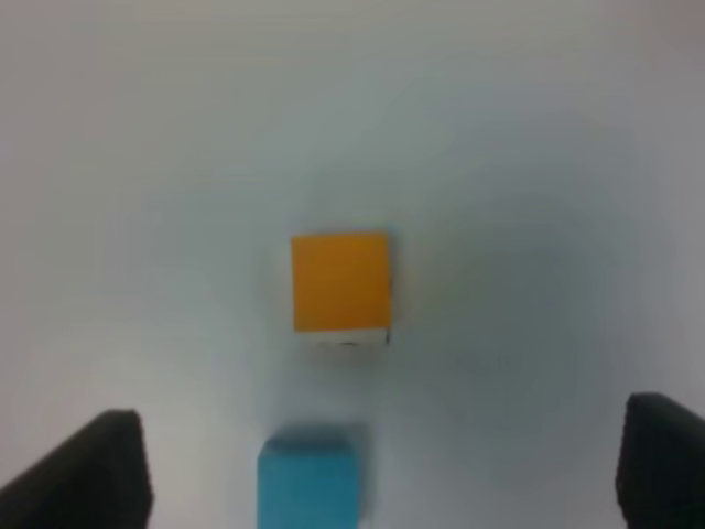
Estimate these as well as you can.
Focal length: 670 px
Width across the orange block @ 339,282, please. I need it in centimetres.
Best guess: 4.1 centimetres.
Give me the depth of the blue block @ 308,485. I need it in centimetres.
Roughly 26.8 centimetres from the viewpoint.
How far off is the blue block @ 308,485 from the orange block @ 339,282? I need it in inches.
Close to 3.2 inches.
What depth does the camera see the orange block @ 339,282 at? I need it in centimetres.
I'd say 27.6 centimetres.
